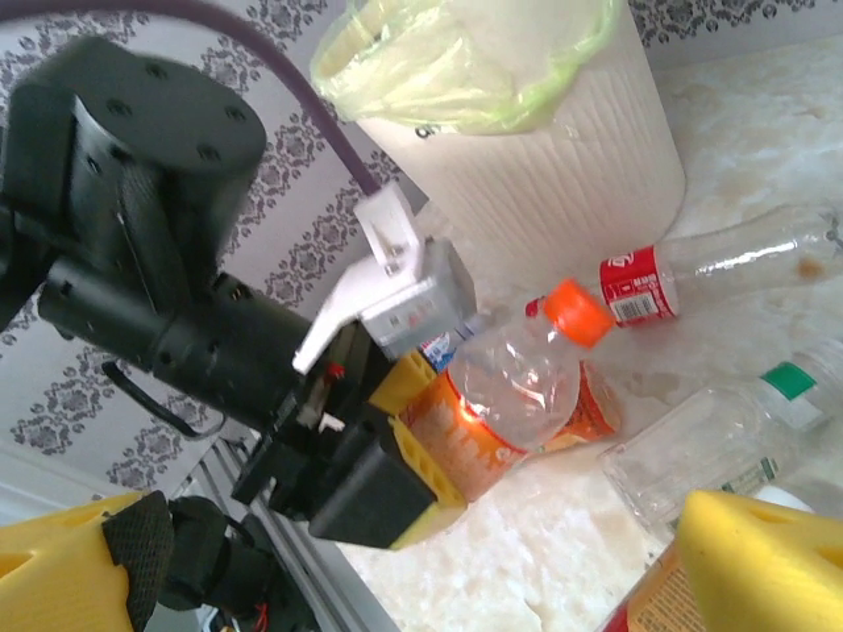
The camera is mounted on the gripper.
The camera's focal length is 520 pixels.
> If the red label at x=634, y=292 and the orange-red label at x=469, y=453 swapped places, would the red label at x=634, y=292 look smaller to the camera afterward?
No.
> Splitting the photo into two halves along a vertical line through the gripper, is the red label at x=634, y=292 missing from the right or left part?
Left.
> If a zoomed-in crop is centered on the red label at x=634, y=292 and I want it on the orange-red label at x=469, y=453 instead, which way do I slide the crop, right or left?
Left.
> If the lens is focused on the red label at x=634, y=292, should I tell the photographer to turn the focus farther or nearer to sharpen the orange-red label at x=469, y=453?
Nearer.
